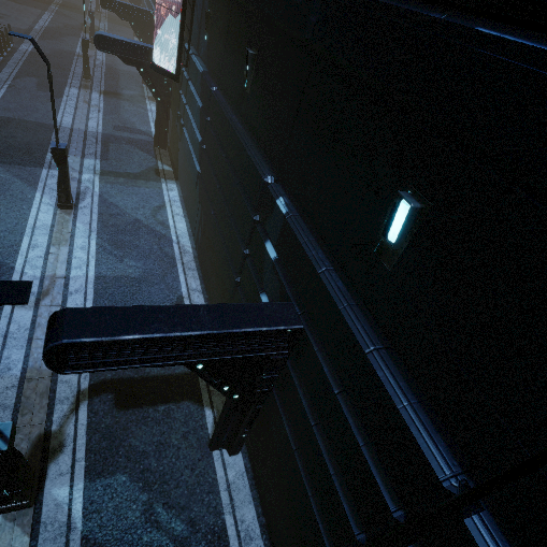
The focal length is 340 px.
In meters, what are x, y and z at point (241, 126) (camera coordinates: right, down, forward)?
(-0.83, -3.82, 9.17)

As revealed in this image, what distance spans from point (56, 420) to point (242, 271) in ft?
18.4

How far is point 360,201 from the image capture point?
15.4 feet

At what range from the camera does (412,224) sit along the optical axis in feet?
12.5

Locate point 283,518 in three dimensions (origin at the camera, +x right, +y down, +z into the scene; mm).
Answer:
(202, 4945, 6693)

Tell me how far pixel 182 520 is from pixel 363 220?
285 inches

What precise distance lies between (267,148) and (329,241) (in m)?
3.34

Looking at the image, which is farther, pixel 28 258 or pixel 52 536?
pixel 28 258

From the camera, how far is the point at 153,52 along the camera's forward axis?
17.6 meters

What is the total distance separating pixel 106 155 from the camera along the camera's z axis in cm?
1829

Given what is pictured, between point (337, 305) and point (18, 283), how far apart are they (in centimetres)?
383

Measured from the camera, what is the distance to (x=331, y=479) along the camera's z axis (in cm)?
482

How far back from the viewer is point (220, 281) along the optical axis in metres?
10.9

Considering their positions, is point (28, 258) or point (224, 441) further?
point (28, 258)

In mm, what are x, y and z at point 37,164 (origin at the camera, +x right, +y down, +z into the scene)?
(-10559, -4825, 15781)

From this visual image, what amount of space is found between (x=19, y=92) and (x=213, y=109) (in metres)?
17.3

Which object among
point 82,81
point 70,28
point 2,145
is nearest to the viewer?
point 2,145

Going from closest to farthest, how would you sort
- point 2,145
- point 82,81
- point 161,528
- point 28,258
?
point 161,528, point 28,258, point 2,145, point 82,81

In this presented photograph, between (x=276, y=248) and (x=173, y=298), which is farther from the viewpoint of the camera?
(x=173, y=298)

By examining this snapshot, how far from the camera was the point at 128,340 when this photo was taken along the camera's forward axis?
14.7ft

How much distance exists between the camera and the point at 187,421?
879cm

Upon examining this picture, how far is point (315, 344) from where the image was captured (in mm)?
5353

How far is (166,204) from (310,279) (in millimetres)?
12655
